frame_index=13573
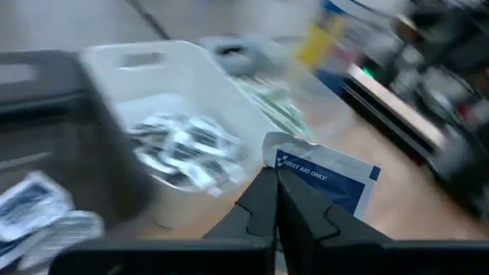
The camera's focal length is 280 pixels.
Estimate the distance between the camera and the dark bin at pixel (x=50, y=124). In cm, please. 30.0 cm.
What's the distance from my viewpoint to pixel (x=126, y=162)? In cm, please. 23.9 cm.
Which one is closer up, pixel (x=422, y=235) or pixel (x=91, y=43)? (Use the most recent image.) Pixel (x=422, y=235).
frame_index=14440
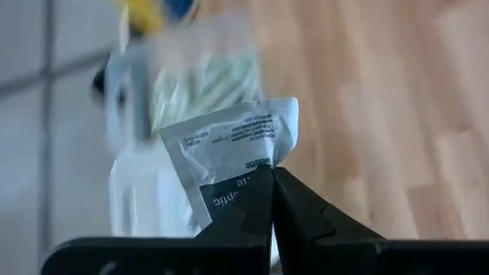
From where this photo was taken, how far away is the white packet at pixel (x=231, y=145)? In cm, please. 10.3 cm.
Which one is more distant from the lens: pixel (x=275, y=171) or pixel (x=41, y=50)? Pixel (x=41, y=50).
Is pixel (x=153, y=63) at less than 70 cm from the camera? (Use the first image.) Yes.
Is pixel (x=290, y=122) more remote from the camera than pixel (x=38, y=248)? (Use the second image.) No.
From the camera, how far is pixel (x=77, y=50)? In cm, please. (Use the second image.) 170.0 cm.
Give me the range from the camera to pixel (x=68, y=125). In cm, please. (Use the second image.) 163.4 cm.
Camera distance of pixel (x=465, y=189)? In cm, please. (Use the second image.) 28.3 cm.
